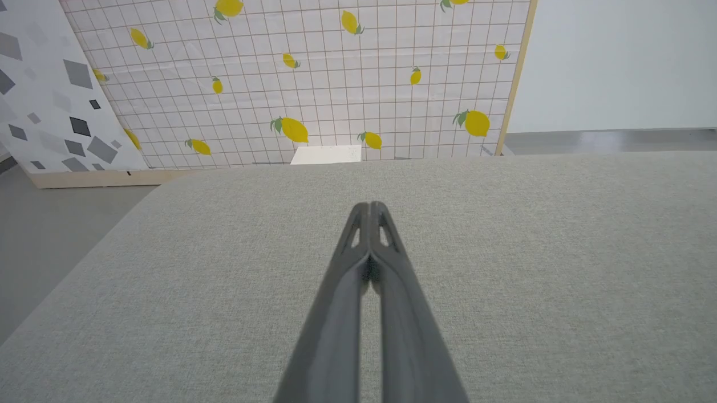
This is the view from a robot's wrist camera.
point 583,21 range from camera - 84.5 cm
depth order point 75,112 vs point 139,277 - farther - point 75,112
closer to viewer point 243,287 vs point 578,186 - point 243,287
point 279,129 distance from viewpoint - 93.2 cm
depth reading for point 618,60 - 91.0 cm
